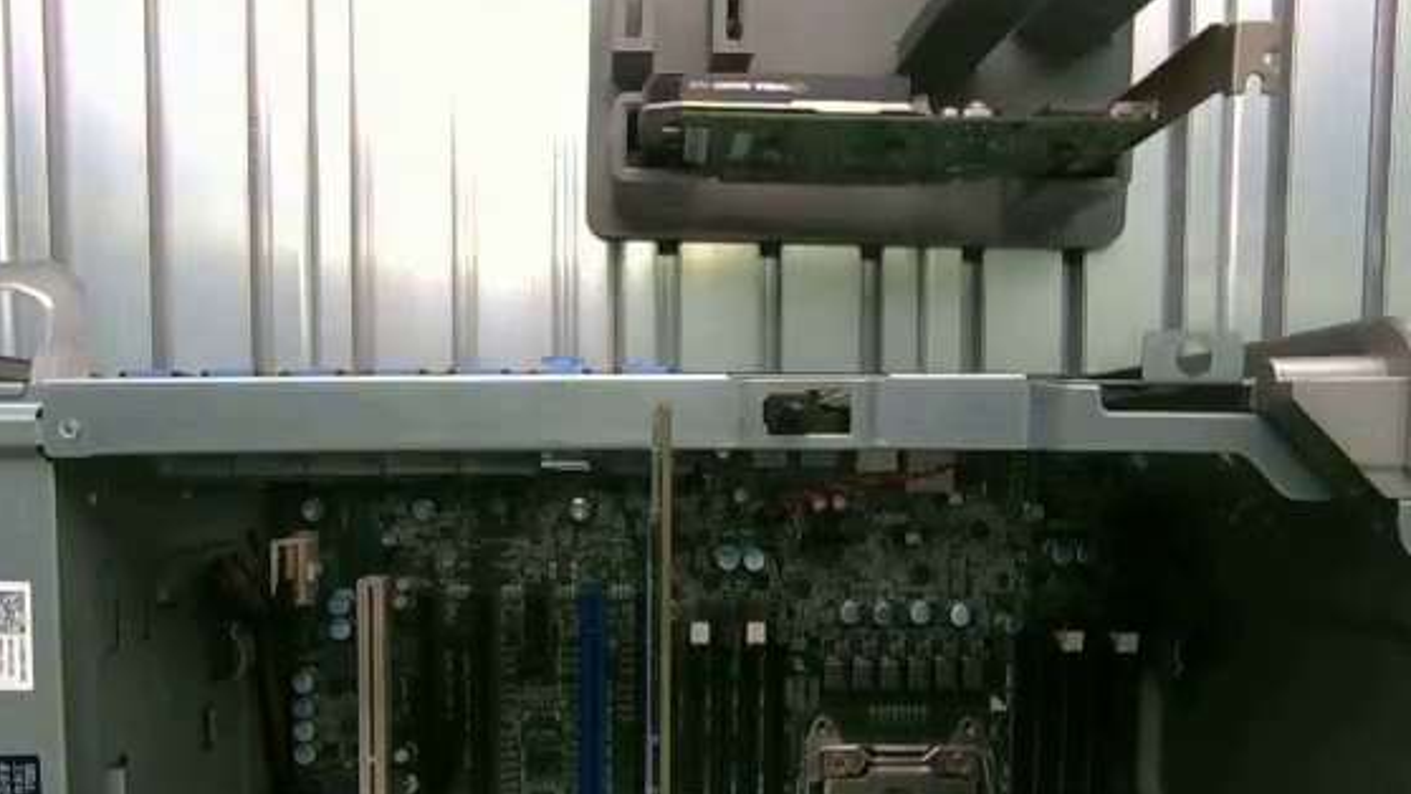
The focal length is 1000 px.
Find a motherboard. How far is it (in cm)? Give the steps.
Pixel: (486, 643)
Endpoints: (287, 703), (1012, 674)
Span in pixels = sqrt((1012 - 287)**2 + (703 - 674)**2) = 726 px
Actual span ~ 27.4 cm
Depth = focal length * actual span / span in pixels = 1000 * 27.4 / 726 = 37.7 cm
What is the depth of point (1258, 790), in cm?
31.4
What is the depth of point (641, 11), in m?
0.36
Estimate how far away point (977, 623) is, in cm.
37.6
